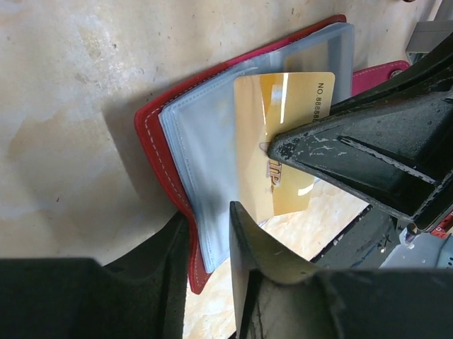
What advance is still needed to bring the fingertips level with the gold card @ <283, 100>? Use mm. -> About 45 millimetres.
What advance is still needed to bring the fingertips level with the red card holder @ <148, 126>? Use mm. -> About 8 millimetres.
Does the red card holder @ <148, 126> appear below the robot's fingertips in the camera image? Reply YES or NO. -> NO.
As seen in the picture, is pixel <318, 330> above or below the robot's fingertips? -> In the picture, pixel <318, 330> is below the robot's fingertips.
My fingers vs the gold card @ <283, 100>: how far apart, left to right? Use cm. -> Just about 3.7 centimetres to the right.
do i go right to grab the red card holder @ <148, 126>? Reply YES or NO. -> NO.
